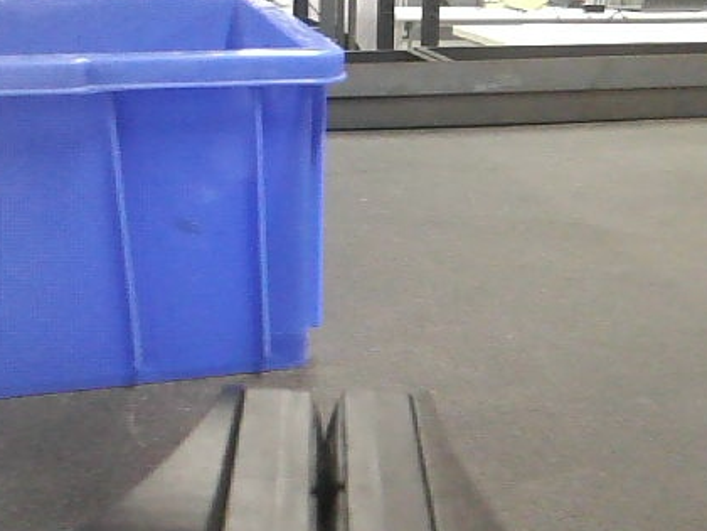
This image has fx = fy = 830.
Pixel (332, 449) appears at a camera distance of 10.3 centimeters.
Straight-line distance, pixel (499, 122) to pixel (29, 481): 97.4 centimeters.
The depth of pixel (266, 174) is 40.3 centimeters.
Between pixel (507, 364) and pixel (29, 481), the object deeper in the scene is pixel (507, 364).
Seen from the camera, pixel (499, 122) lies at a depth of 121.1 centimeters.
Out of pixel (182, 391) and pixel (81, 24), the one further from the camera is pixel (81, 24).
